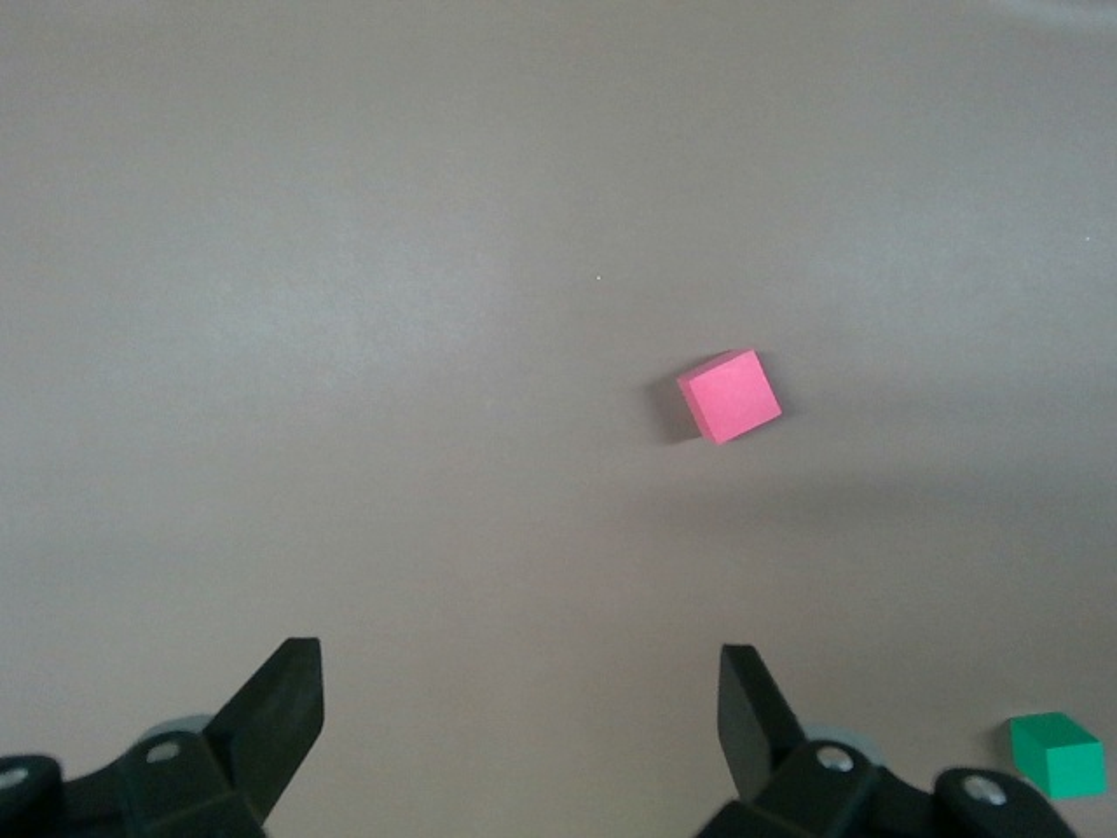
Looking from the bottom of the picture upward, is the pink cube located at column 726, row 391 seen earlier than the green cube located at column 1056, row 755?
no
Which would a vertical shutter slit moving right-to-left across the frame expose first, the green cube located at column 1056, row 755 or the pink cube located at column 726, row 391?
the green cube
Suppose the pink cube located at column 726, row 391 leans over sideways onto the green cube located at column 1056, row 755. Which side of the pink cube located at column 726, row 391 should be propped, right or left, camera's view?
right
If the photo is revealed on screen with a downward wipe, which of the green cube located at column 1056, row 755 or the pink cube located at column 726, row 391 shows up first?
the pink cube
